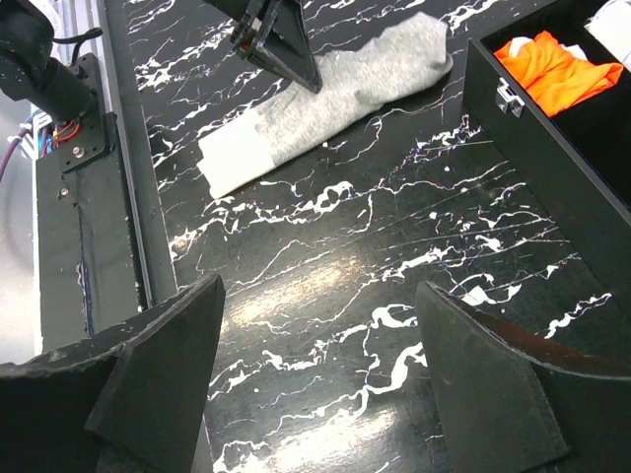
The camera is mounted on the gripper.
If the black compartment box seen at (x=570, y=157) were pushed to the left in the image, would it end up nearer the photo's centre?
yes
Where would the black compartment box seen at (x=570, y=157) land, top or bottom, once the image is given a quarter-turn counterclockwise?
top
